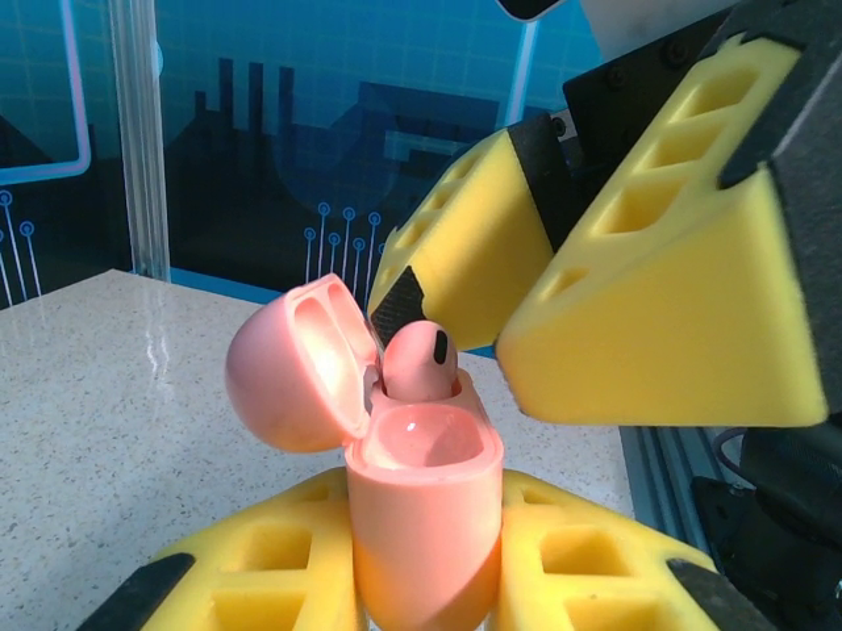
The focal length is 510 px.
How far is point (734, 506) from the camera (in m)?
0.429
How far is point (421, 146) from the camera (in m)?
0.637
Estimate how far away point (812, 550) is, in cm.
32.7
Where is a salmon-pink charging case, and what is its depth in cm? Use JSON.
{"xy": [424, 527], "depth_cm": 6.0}
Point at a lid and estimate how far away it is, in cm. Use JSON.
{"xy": [296, 370], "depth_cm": 5.8}
